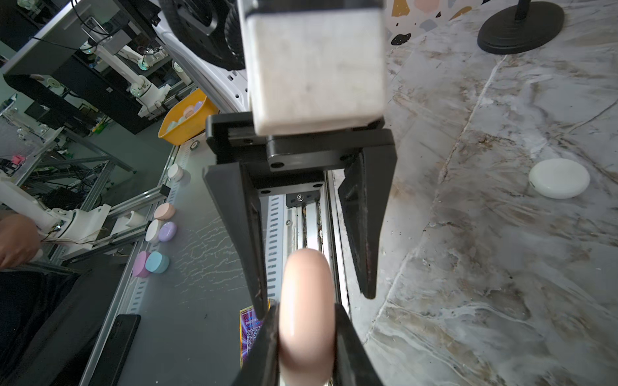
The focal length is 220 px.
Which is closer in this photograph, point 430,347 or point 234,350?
point 430,347

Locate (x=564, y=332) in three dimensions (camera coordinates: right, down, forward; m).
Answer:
(0.251, 0.128, 0.222)

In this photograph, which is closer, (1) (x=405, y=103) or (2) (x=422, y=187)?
(2) (x=422, y=187)

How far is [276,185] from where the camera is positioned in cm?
15.8

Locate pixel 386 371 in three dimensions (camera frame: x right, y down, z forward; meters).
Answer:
(0.092, 0.198, 0.266)

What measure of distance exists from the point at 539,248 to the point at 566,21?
39.2cm

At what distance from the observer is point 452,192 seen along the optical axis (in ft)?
1.071

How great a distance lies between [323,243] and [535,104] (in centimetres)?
37.8

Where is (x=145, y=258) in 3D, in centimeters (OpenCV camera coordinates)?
(-39.3, 14.6, 52.9)

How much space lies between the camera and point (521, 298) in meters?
0.245

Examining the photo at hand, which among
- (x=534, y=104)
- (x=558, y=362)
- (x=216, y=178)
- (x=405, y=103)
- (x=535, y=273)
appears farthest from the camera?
(x=405, y=103)

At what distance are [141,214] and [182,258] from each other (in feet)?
0.979

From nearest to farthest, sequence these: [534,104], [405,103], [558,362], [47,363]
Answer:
[558,362]
[534,104]
[405,103]
[47,363]

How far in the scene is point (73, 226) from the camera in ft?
2.168

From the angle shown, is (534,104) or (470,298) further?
(534,104)

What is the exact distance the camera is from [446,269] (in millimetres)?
287

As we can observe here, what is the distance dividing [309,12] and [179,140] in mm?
887

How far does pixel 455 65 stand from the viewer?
43.4cm

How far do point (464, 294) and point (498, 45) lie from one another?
41.4 centimetres

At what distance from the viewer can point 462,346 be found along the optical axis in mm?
248

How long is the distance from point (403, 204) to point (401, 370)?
202 millimetres

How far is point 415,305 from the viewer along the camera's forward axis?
0.283 metres

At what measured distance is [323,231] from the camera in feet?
1.273
